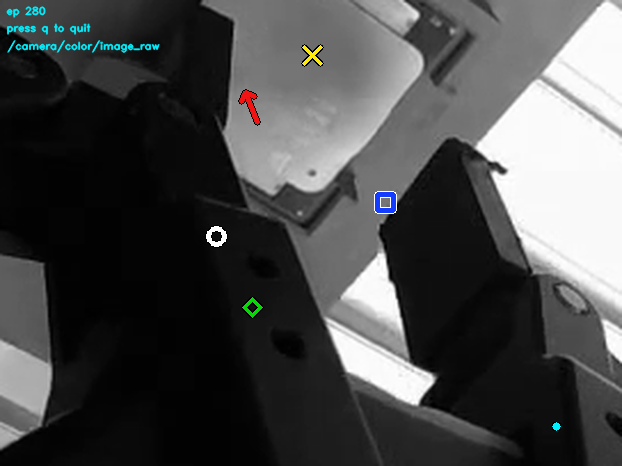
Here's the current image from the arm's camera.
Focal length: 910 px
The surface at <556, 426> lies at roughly 0.094 m from the camera.
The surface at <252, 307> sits 0.081 m from the camera.
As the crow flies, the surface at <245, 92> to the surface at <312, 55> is 0.015 m.
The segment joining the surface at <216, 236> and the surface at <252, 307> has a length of 0.010 m.
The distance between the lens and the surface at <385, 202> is 0.208 m.
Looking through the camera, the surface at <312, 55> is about 0.173 m away.
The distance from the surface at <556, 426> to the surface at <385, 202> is 0.118 m.
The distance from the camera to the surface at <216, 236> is 0.088 m.
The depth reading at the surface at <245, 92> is 0.177 m.
